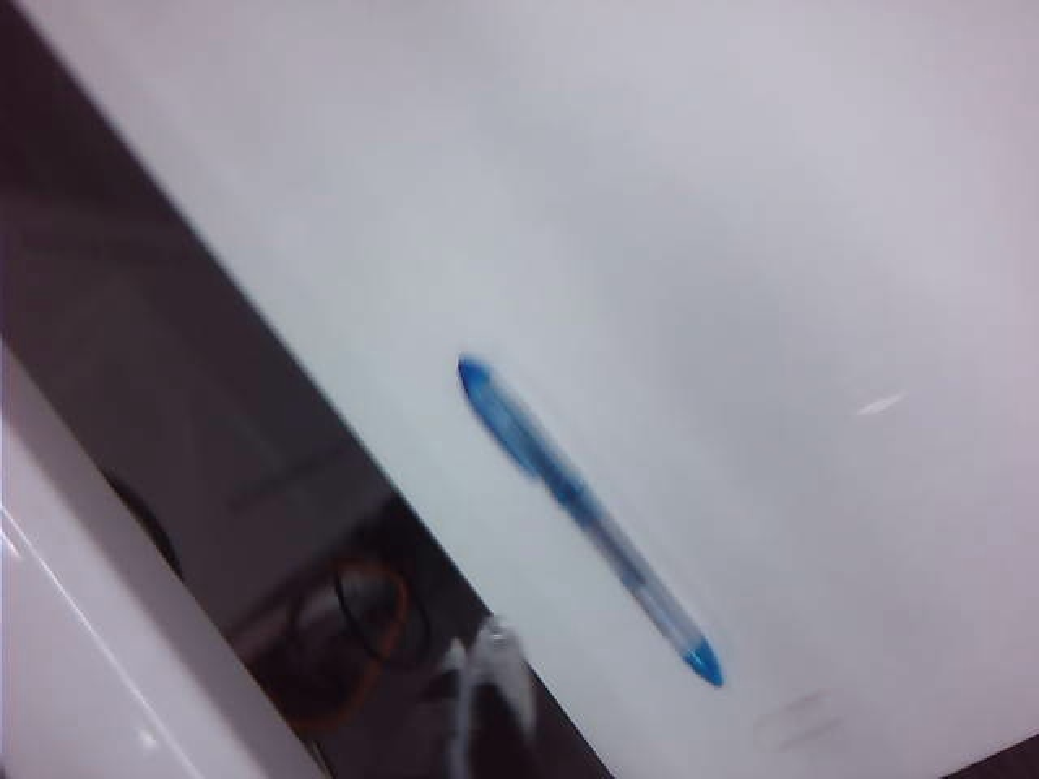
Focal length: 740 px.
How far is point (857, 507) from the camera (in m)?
0.26
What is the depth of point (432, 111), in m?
0.27
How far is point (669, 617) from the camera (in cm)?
28.0
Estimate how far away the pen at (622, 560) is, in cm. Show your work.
True span ≈ 15.7 cm
Edges: (458, 363), (724, 682)
Apparent span = √((724 − 458)² + (682 − 363)²) = 415 px
Depth = focal length × true span / apparent span = 740 × 15.7 / 415 = 28.0 cm
